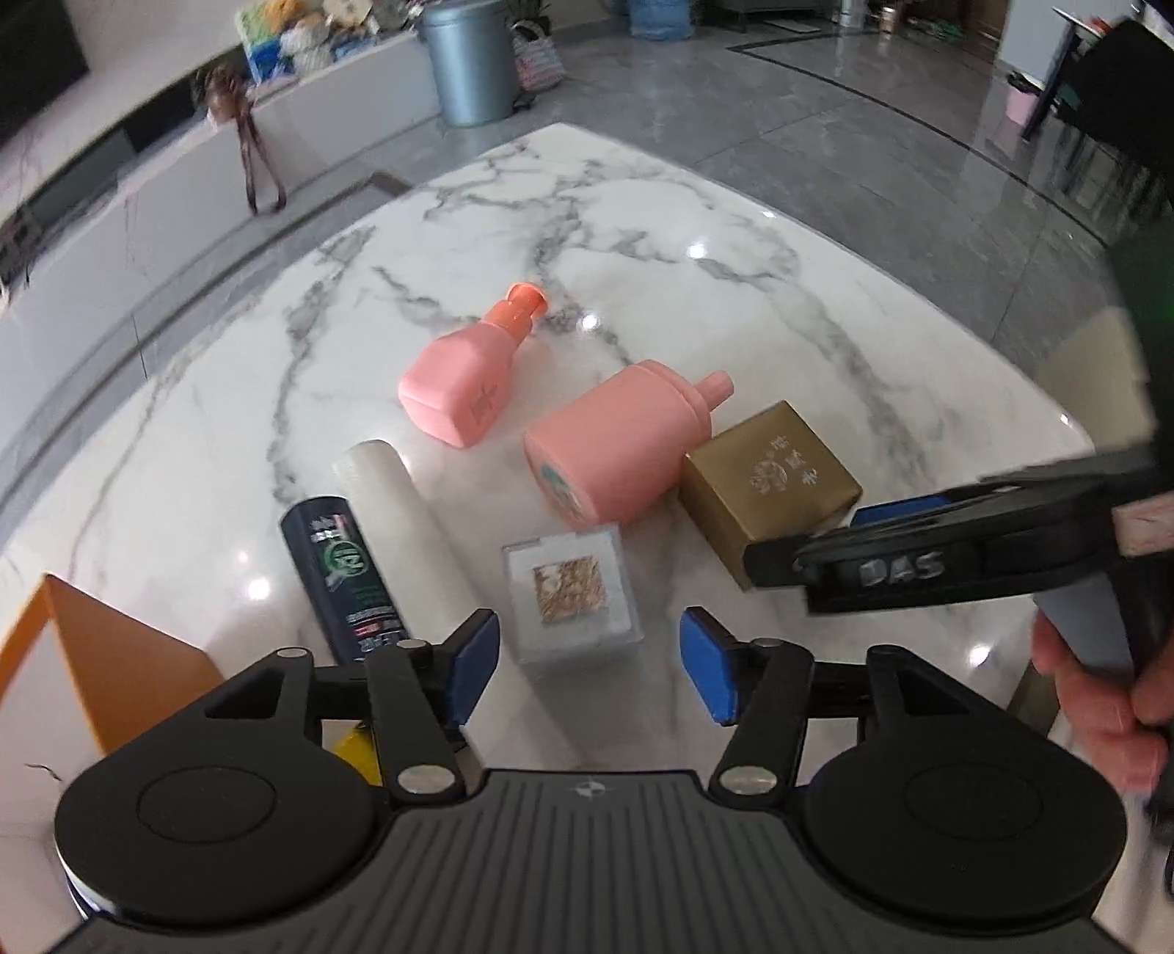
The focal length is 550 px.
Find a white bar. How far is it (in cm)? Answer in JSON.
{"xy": [412, 514], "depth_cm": 20.5}
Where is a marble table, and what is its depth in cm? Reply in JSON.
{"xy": [660, 219], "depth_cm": 37.1}
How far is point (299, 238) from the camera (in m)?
1.091
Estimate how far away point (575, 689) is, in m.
0.220
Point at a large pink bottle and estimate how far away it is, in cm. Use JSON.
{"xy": [624, 448], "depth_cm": 21.6}
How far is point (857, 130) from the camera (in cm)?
125.4
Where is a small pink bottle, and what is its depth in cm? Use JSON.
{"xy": [461, 382], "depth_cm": 25.2}
